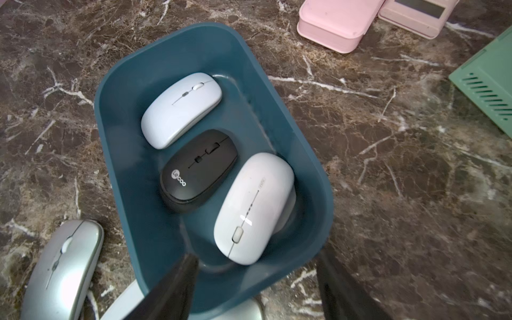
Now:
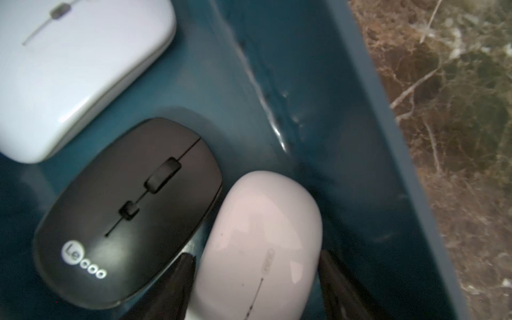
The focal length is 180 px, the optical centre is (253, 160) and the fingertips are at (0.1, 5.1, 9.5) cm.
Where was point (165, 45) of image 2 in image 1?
[217, 103]
